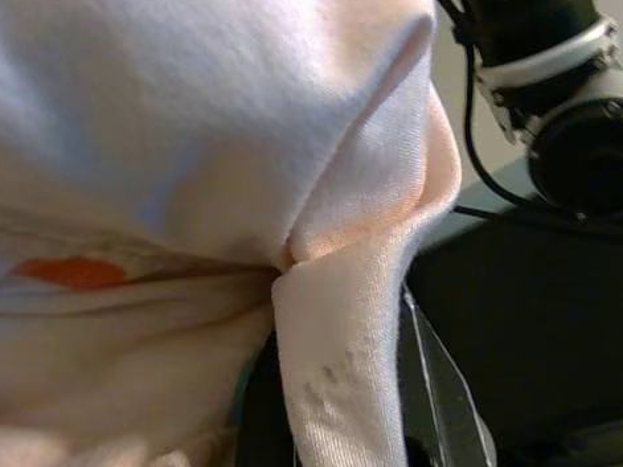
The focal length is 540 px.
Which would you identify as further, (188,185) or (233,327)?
(233,327)

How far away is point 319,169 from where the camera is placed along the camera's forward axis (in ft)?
0.215

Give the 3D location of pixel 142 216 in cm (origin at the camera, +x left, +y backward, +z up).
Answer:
(2.4, -7.5, 0.2)

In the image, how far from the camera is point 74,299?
0.089 m

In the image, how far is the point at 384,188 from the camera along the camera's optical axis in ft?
0.238

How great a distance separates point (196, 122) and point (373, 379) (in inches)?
1.41

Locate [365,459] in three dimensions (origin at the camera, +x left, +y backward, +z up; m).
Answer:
(-0.006, -0.064, -0.026)

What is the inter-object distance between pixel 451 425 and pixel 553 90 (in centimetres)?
23.8

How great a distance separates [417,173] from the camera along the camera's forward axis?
75 millimetres

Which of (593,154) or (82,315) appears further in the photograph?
(593,154)

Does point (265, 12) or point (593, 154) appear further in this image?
point (593, 154)

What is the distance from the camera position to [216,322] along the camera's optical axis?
9.5 cm

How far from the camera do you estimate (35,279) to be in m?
0.085

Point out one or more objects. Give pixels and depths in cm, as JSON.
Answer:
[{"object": "pink fabric", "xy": [345, 426], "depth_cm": 6.4}]

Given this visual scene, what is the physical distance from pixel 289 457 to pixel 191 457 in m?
0.024

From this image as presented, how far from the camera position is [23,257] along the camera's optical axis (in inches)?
3.19

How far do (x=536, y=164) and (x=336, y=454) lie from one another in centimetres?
24.2

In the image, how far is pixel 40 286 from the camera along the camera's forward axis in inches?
3.39
